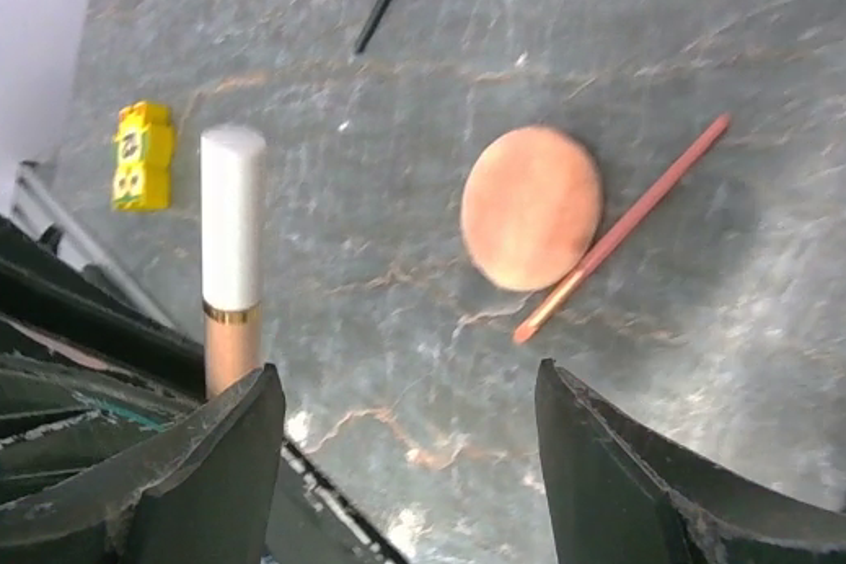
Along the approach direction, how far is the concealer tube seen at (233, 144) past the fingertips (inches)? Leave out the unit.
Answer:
1.3
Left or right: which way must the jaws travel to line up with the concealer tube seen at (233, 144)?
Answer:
left
